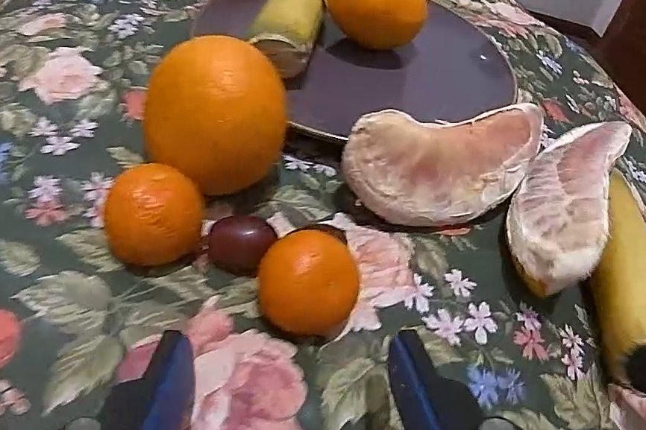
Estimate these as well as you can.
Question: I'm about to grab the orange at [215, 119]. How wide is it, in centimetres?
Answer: Somewhere near 5.4 cm.

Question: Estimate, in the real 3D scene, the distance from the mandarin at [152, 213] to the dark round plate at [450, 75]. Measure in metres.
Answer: About 0.207 m, straight-line.

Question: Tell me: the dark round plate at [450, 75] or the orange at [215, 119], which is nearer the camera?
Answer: The orange is closer.

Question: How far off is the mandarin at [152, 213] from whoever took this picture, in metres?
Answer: Approximately 0.147 m.

